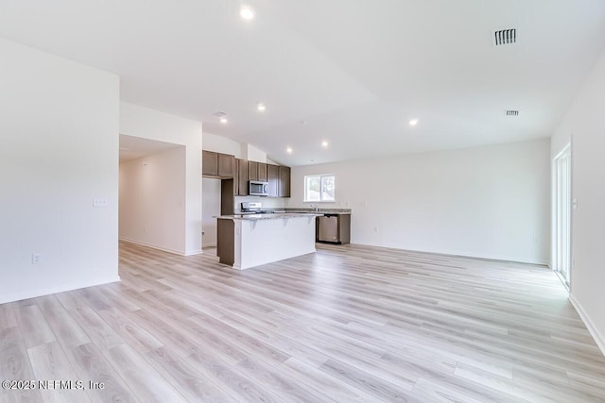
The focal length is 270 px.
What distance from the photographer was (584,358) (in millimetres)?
1964

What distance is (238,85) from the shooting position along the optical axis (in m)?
3.98

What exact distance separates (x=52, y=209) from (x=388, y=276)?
460 centimetres

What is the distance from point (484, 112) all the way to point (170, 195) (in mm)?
6025

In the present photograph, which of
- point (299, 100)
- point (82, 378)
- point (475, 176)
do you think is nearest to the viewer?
point (82, 378)

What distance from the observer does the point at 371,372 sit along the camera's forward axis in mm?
1775

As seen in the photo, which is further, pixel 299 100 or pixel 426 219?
pixel 426 219

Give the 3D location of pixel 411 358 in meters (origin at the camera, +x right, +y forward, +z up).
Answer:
(0.79, 1.94, -1.14)

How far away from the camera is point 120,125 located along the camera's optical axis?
4.47 metres

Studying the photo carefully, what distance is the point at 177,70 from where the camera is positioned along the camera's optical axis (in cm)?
355

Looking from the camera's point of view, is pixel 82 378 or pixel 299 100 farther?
pixel 299 100

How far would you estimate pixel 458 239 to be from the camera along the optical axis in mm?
5844

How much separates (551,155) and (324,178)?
5.11m

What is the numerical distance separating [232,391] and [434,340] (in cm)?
163

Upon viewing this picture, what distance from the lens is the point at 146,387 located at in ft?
5.27

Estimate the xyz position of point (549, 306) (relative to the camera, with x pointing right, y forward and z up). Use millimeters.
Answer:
(2748, 2969, -1166)

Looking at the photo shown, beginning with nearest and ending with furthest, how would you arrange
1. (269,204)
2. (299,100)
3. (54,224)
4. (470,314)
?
(470,314), (54,224), (299,100), (269,204)

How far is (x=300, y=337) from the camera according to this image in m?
2.24

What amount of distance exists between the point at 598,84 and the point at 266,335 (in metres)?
3.61

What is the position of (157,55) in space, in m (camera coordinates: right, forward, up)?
(-1.76, 3.24, 1.78)

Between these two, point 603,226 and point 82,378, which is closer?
point 82,378

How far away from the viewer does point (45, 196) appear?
321 cm

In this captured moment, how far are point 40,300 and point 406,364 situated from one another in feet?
12.6
